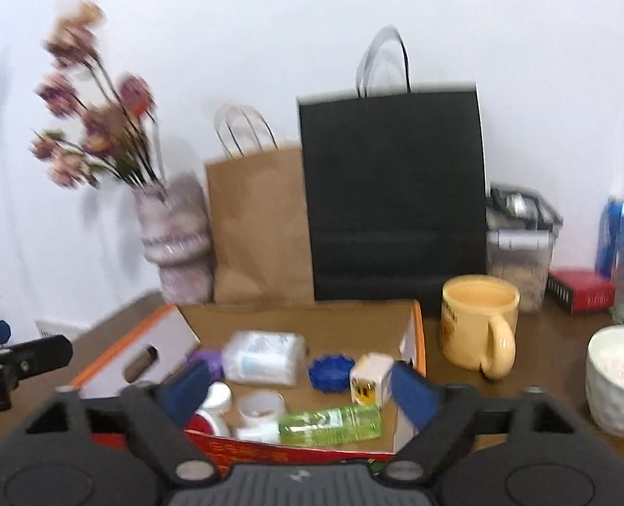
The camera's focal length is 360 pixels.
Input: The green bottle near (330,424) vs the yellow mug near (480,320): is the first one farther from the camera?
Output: no
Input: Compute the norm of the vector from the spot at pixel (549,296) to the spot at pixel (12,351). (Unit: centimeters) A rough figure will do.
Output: approx. 66 cm
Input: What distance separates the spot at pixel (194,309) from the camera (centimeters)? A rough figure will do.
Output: approx. 47 cm
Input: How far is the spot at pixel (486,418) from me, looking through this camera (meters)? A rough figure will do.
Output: approx. 0.08 m
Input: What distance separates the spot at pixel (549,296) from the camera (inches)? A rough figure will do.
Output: approx. 20 in
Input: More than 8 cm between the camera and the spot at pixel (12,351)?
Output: yes
